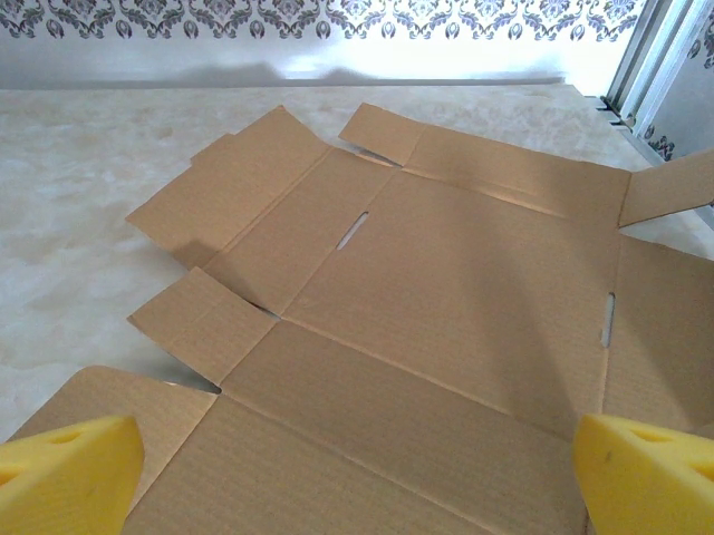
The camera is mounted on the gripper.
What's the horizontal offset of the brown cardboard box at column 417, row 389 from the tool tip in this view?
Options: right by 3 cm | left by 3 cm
right by 3 cm

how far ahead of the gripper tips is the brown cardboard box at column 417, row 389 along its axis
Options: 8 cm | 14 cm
8 cm

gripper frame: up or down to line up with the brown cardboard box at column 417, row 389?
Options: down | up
down

